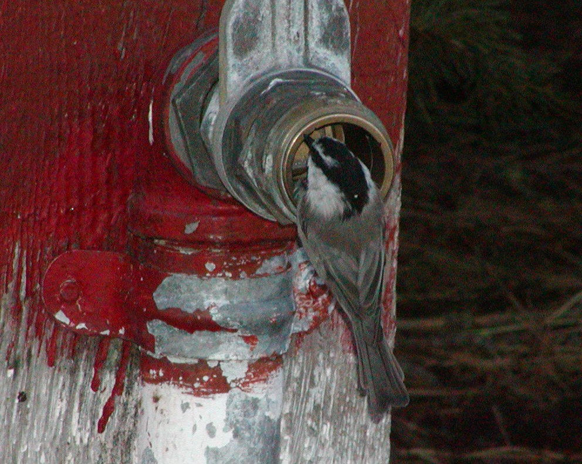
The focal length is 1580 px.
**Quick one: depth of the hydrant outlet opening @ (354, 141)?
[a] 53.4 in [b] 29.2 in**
b

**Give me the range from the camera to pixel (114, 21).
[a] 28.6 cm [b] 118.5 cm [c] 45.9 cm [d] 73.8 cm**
d

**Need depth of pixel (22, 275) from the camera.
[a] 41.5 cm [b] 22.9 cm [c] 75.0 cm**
c

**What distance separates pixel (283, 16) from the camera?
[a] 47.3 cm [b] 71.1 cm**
b

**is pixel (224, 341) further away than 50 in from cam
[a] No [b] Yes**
a

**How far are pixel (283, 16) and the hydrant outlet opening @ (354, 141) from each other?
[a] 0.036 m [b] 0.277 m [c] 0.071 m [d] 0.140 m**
c

